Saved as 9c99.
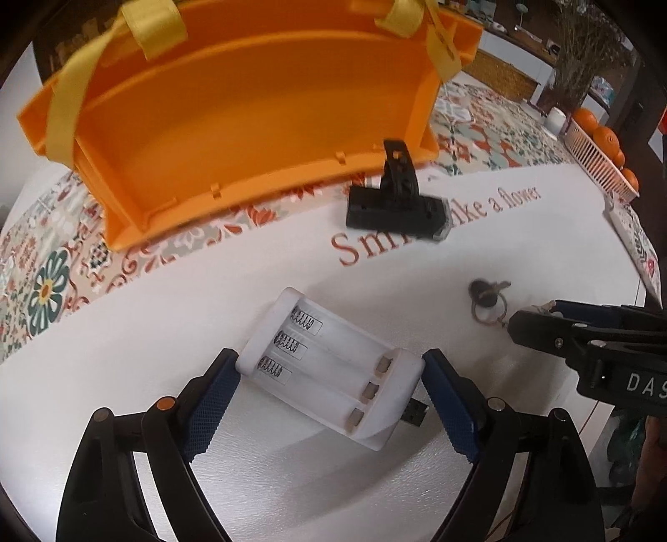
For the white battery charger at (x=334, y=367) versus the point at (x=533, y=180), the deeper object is the point at (x=533, y=180).
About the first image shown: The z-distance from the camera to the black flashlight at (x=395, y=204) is 153 mm.
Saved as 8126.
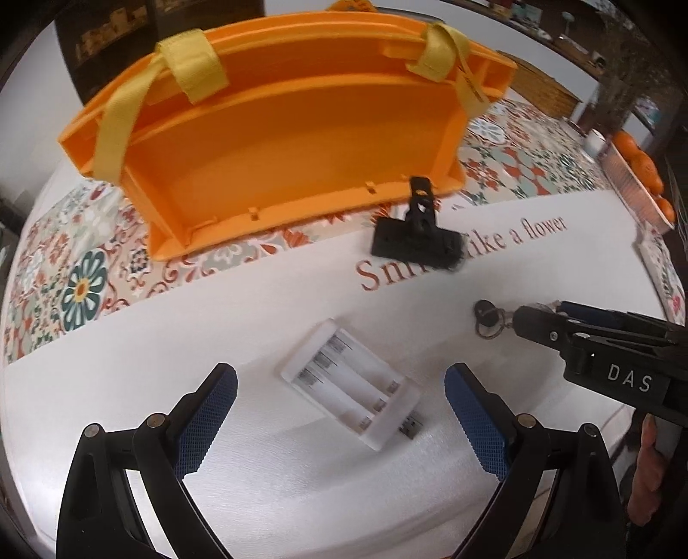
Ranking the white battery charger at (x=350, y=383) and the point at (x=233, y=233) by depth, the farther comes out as the point at (x=233, y=233).
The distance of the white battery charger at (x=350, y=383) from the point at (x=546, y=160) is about 440 mm.
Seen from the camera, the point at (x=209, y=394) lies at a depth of 83 mm.
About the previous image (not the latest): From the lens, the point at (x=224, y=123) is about 118 mm away.
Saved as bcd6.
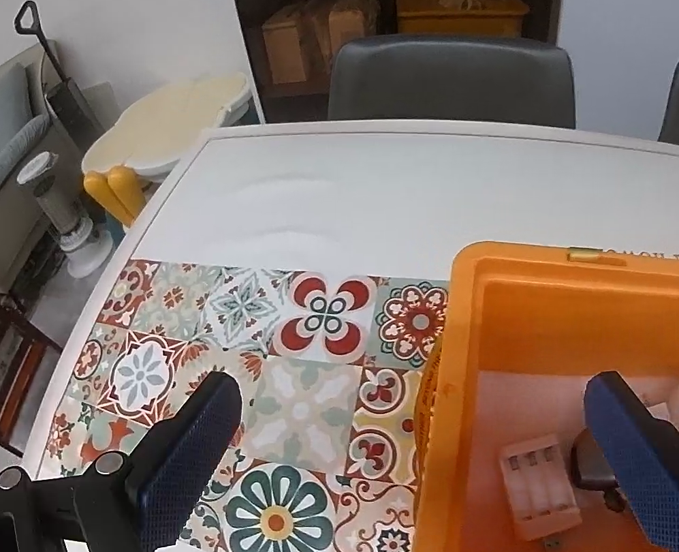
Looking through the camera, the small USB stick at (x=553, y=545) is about 224 mm away.
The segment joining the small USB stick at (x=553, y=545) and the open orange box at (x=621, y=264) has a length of 204 mm.
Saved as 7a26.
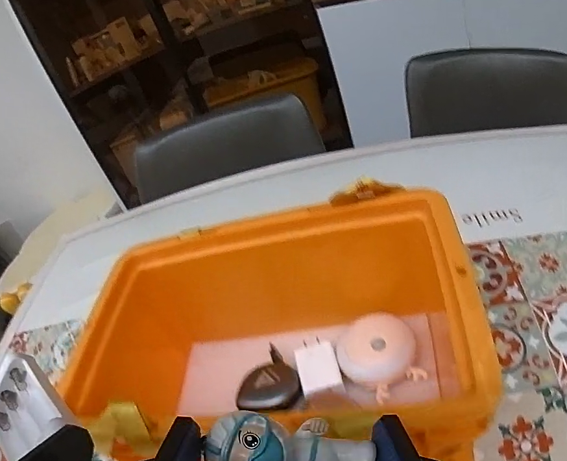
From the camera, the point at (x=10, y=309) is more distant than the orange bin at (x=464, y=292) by 1082 mm.
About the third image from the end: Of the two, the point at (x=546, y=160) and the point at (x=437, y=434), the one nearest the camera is the point at (x=437, y=434).
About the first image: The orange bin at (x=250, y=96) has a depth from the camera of 109 mm.
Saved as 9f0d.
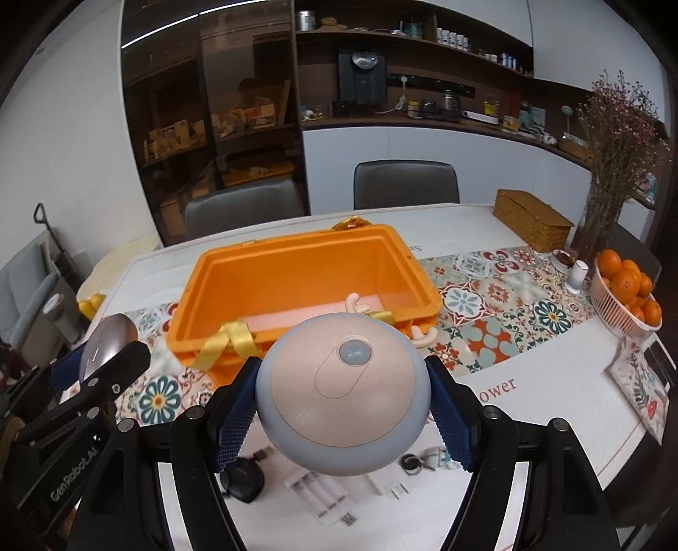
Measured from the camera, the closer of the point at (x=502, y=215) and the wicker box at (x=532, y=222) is the wicker box at (x=532, y=222).
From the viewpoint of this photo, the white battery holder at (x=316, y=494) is 229 mm away.
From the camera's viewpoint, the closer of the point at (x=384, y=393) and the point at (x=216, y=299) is the point at (x=384, y=393).
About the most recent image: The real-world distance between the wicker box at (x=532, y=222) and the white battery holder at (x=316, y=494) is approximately 790 mm.
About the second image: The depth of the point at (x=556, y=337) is 104 mm.
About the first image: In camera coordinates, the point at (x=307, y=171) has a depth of 172 mm.
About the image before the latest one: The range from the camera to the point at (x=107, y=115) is 1328 mm.
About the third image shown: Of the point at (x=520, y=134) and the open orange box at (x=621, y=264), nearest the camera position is the open orange box at (x=621, y=264).
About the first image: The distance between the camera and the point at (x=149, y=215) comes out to 145 mm.
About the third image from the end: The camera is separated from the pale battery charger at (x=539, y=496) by 242 mm.
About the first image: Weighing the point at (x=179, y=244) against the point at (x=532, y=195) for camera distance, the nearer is the point at (x=179, y=244).
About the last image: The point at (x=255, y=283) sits 396 mm from the camera.
